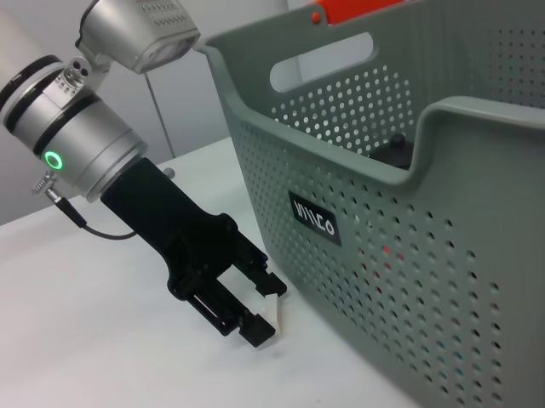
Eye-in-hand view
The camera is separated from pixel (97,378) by 380 millimetres.
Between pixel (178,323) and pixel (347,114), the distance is 243 millimetres.
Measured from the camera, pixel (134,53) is 323 millimetres away.
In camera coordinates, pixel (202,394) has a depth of 343 millimetres.
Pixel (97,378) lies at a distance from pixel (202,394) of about 89 millimetres.
